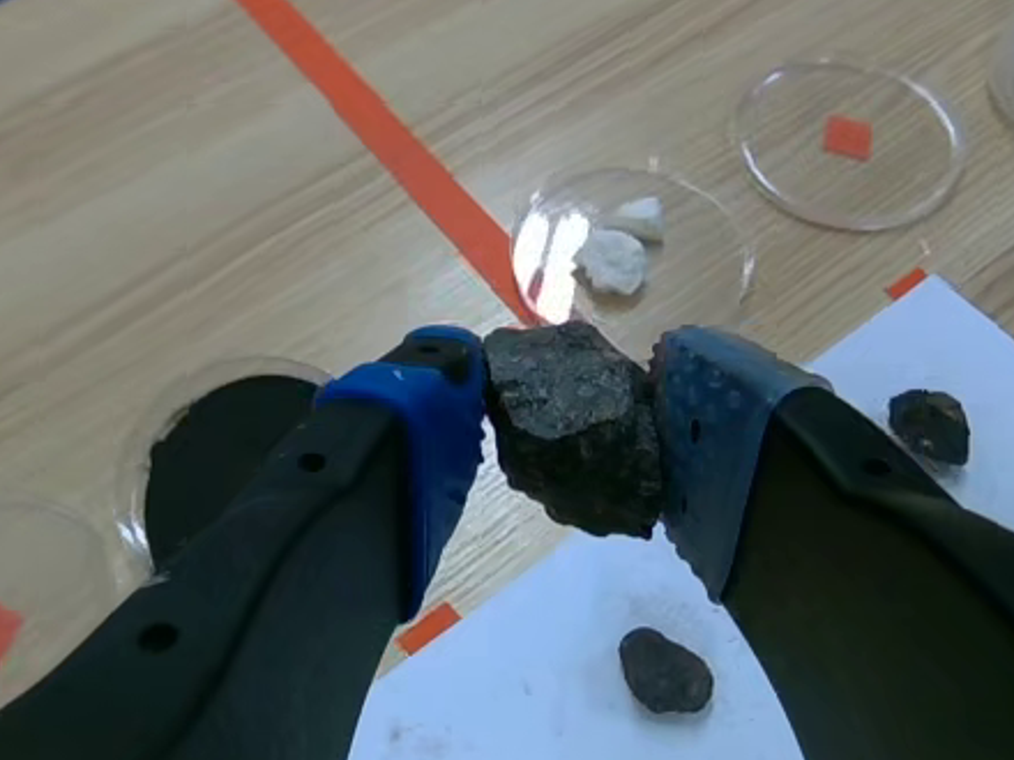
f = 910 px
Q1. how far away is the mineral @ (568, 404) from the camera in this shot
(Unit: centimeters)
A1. 14.5 cm

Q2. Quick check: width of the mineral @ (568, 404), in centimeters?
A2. 2.5 cm

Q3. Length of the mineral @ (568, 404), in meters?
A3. 0.036 m

